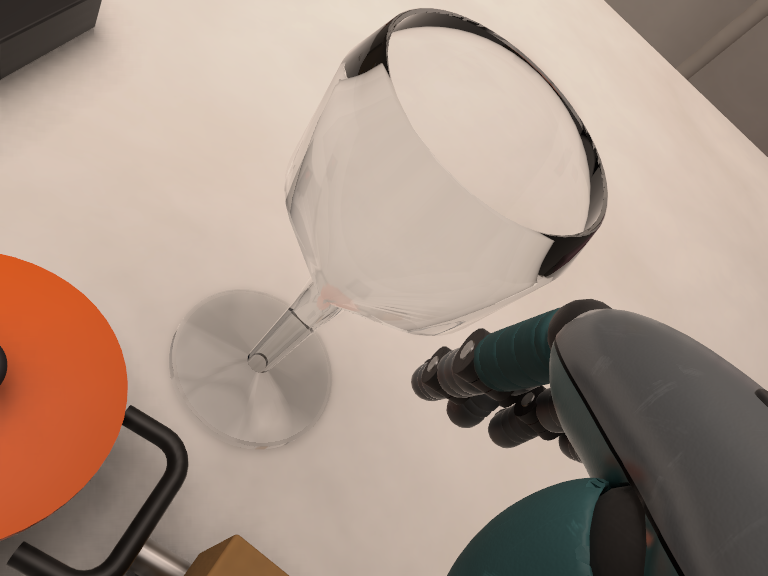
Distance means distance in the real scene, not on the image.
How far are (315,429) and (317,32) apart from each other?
15.52 inches

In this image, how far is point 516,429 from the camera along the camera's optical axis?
0.709ft

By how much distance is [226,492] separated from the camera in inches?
13.53

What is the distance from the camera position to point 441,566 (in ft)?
1.293

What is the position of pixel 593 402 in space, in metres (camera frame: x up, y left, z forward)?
(-0.020, -0.036, 0.108)

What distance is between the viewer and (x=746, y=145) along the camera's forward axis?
46.39 inches

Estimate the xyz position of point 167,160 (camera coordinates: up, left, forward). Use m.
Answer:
(0.088, 0.149, 0.430)

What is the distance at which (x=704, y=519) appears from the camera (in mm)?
78

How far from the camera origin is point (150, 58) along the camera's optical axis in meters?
0.467

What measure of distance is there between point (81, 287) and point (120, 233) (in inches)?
1.79

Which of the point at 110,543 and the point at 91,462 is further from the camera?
the point at 110,543

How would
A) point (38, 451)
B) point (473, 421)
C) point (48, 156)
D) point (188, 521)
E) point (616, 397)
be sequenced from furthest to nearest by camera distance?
point (48, 156) > point (188, 521) > point (38, 451) > point (473, 421) > point (616, 397)

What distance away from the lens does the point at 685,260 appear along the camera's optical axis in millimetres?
797

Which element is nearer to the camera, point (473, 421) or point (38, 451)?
point (473, 421)

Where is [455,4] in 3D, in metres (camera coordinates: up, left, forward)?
(0.360, -0.091, 0.792)

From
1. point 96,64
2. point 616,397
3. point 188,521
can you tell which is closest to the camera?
point 616,397

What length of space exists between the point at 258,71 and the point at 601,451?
1.622ft

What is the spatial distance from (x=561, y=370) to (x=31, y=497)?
0.214m

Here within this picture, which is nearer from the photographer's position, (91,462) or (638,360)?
(638,360)

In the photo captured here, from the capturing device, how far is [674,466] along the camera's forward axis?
87mm

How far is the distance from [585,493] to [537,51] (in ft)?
2.837

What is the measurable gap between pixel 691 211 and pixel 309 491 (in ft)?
2.426

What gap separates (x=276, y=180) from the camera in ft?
1.565
